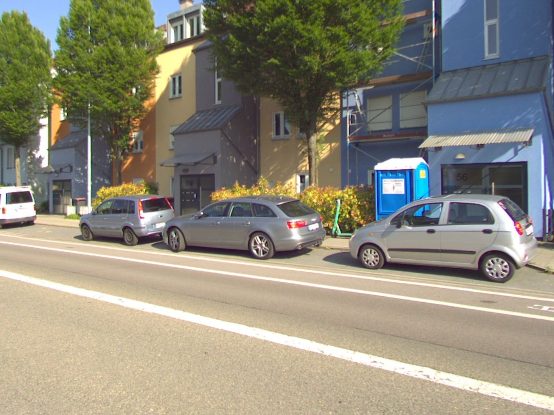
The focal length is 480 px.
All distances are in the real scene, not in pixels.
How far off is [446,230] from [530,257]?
4.46ft

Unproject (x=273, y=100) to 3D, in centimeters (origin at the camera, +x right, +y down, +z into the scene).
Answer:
(-16, -389, 1790)

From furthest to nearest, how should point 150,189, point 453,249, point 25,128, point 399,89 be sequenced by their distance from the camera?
point 25,128 → point 150,189 → point 399,89 → point 453,249

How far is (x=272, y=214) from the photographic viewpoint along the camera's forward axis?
1207cm

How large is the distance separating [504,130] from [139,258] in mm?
10384

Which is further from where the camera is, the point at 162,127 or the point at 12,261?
the point at 162,127

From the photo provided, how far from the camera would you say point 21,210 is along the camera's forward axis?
814 inches

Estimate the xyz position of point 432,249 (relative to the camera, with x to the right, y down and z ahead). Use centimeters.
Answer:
(292, 76, 966)

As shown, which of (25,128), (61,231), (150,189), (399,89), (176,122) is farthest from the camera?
(25,128)

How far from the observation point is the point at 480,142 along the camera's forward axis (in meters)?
13.3

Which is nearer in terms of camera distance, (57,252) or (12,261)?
(12,261)

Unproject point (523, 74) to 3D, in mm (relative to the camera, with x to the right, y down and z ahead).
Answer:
(6886, -3698, 14394)

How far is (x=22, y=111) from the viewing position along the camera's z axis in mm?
27352

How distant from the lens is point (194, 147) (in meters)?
20.6

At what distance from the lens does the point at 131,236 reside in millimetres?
14602

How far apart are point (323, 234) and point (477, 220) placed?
11.2ft

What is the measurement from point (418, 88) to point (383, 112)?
1532 millimetres

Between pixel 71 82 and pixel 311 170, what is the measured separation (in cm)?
1216

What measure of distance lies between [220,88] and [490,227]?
14984 millimetres

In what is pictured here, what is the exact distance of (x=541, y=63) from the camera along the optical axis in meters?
14.6

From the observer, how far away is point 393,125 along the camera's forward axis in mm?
18328

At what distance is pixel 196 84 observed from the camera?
2243 centimetres

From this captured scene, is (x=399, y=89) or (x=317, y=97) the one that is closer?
(x=317, y=97)
